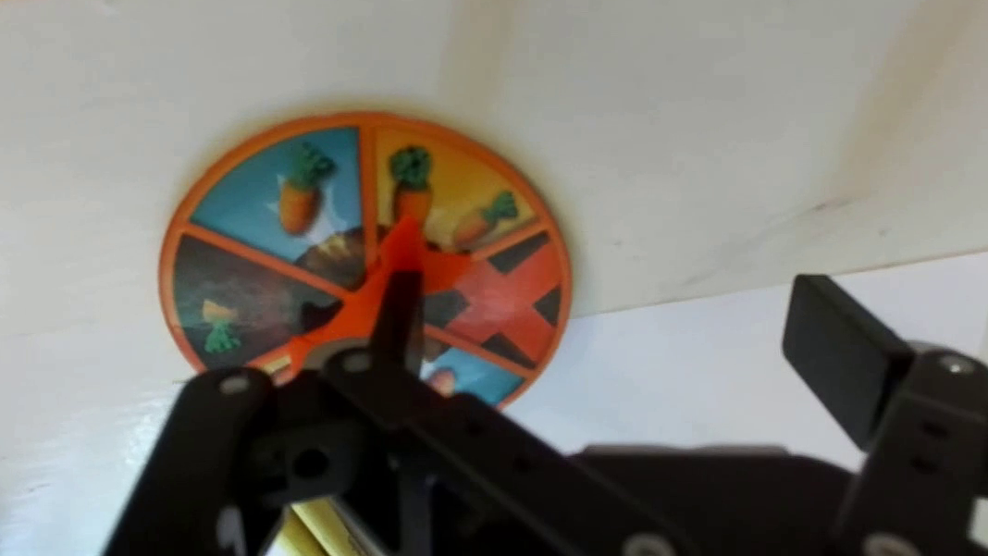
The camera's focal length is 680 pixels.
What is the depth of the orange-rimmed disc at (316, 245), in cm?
15.7
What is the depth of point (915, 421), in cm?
9.3
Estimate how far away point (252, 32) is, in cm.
13.2
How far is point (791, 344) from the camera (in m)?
0.157
